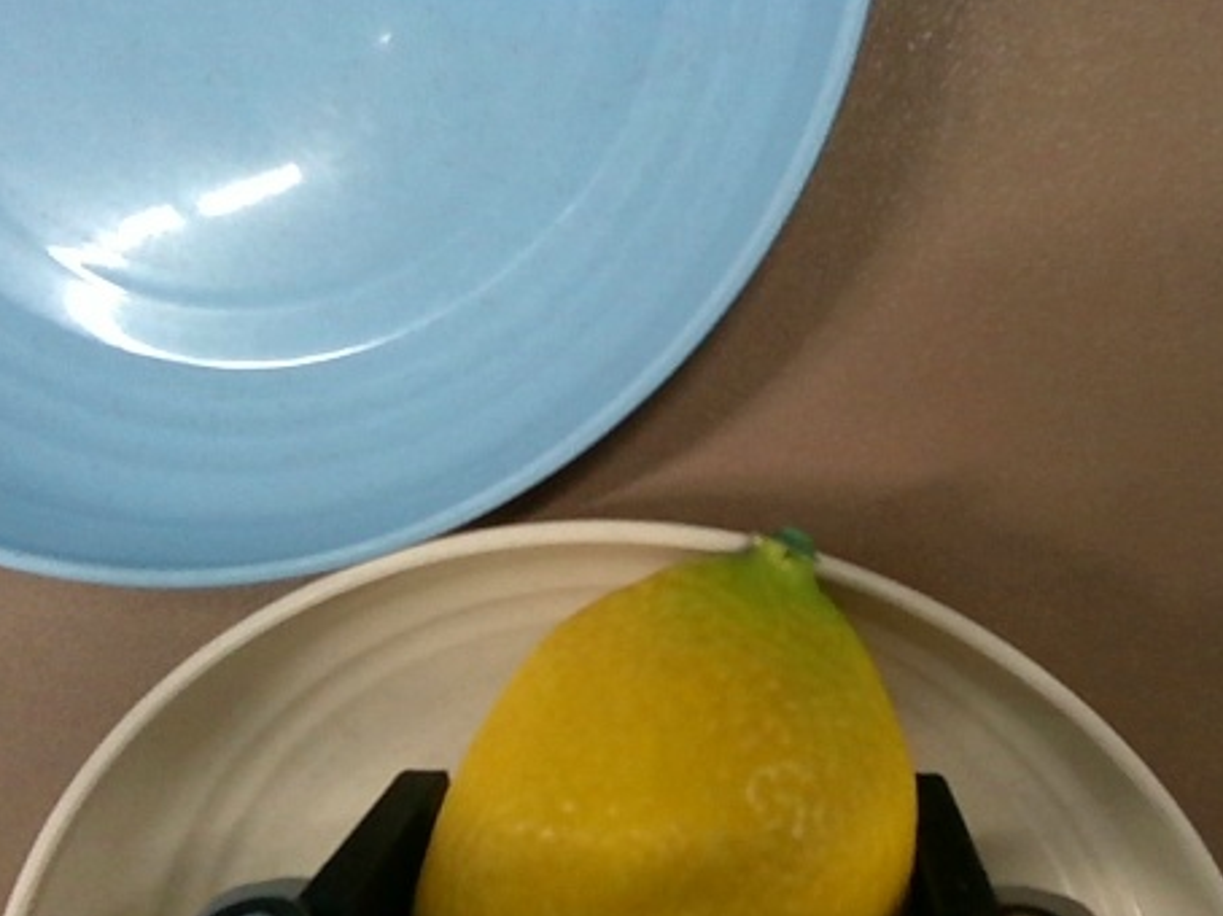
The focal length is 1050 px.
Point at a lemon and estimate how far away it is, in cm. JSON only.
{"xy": [664, 887], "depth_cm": 10.8}
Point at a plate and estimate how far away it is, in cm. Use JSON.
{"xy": [329, 146], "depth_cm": 15.1}
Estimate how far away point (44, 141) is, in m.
0.153
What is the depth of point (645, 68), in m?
0.146
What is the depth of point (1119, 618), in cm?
16.0
